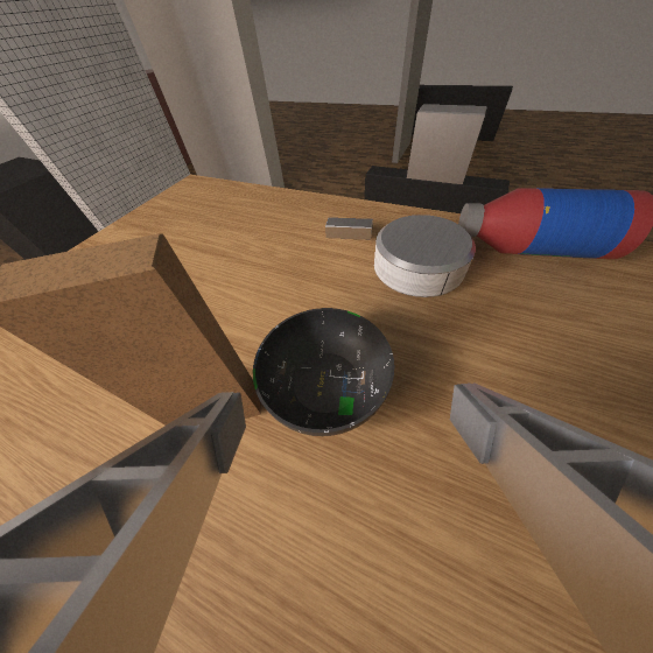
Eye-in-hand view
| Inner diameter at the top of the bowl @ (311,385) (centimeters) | 8 cm |
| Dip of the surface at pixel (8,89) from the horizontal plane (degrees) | 90 deg |
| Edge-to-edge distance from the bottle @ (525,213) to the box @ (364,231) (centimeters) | 9 cm |
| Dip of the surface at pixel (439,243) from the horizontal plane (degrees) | 0 deg |
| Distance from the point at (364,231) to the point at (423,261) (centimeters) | 10 cm |
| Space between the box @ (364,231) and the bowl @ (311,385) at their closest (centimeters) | 13 cm |
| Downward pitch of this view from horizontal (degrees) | 52 deg |
